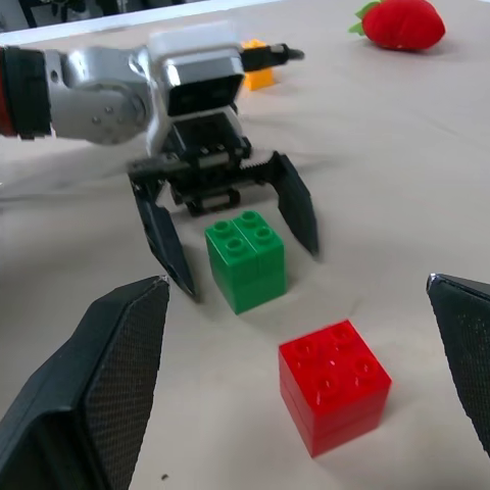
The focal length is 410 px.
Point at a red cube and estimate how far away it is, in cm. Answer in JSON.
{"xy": [335, 382], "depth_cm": 14.3}
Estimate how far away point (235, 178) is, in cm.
27.0
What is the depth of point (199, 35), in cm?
20.8
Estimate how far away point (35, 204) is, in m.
0.303
